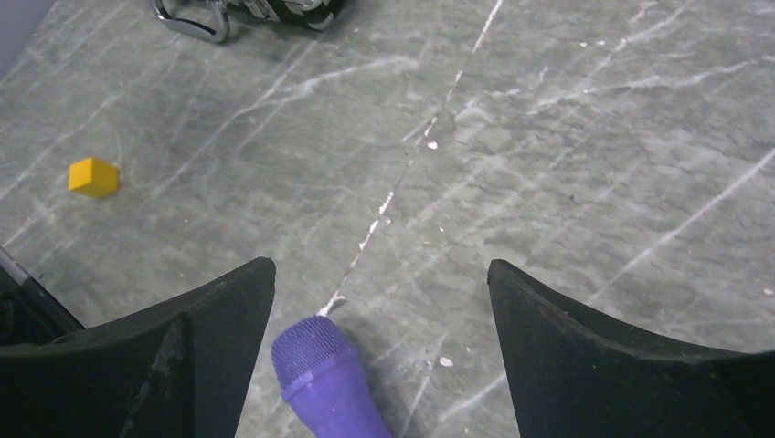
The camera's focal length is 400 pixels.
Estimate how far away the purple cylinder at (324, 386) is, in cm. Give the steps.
True size ≈ 4.4 cm
Endpoints: (287, 402), (364, 371)
Apparent size = √((364 − 287)² + (402 − 371)²) = 83 px
Distance = focal length × true size ÷ apparent size = 400 × 4.4 ÷ 83 = 21.2 cm
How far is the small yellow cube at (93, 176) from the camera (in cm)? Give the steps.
True size ≈ 3.4 cm
Endpoints: (89, 196), (98, 158)
Apparent size = √((98 − 89)² + (196 − 158)²) = 39 px
Distance = focal length × true size ÷ apparent size = 400 × 3.4 ÷ 39 = 34.9 cm
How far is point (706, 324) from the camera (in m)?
0.205
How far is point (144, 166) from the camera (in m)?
0.353
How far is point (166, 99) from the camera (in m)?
0.368
